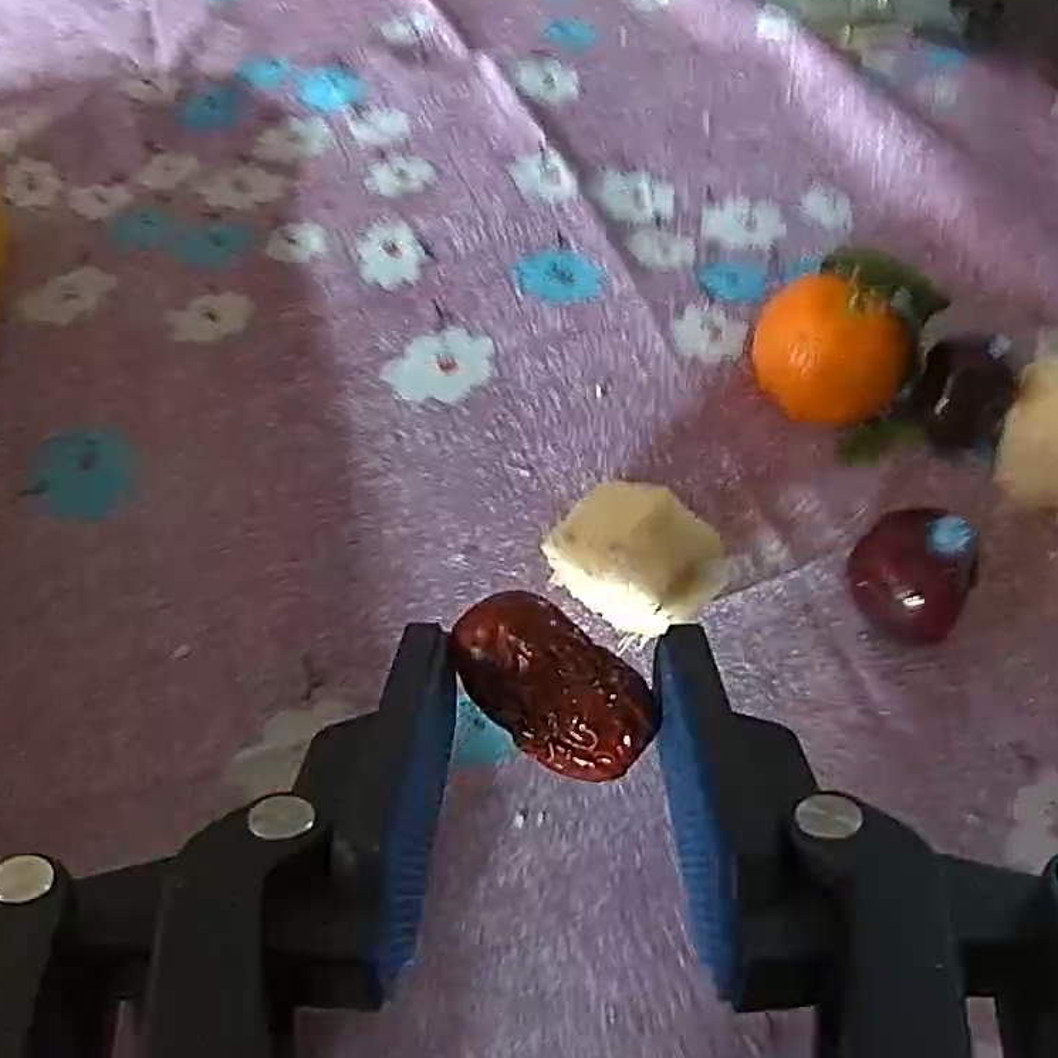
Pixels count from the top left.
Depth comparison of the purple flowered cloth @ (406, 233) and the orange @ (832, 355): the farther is the purple flowered cloth.
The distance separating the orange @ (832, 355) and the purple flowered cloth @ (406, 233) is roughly 11.7 cm.
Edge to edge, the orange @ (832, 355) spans 3.6 cm.
